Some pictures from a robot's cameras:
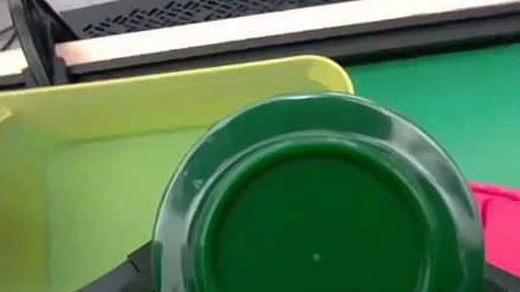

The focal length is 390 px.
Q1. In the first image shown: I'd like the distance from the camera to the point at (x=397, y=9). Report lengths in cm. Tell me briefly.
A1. In camera coordinates, the point at (x=397, y=9) has a depth of 24.5 cm.

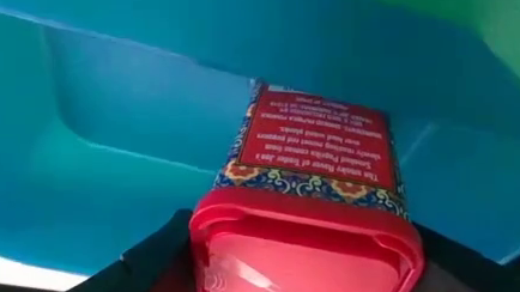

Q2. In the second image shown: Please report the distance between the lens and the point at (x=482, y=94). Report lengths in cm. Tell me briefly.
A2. The point at (x=482, y=94) is at a depth of 11.1 cm.

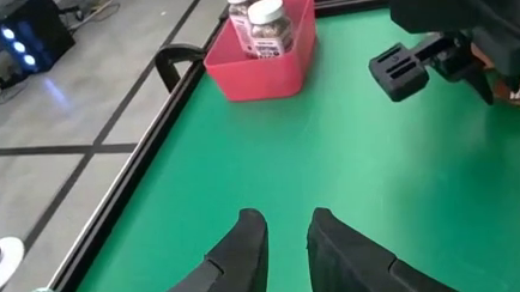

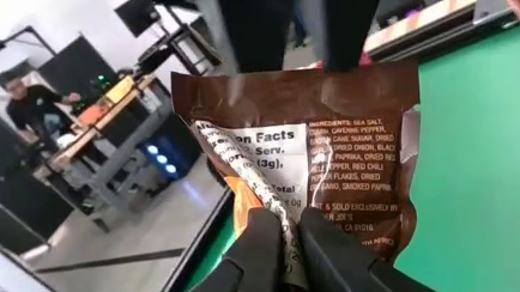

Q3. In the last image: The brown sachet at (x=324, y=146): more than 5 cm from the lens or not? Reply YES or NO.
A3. YES

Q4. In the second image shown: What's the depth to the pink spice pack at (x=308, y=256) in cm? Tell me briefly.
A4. The estimated depth of the pink spice pack at (x=308, y=256) from the camera is 7.6 cm.

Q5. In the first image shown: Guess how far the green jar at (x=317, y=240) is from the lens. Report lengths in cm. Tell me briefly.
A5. Along the camera's viewing axis, the green jar at (x=317, y=240) is 5.5 cm out.

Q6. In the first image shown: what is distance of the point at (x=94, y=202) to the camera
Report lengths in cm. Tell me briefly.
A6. The point at (x=94, y=202) sits 22.8 cm from the camera.

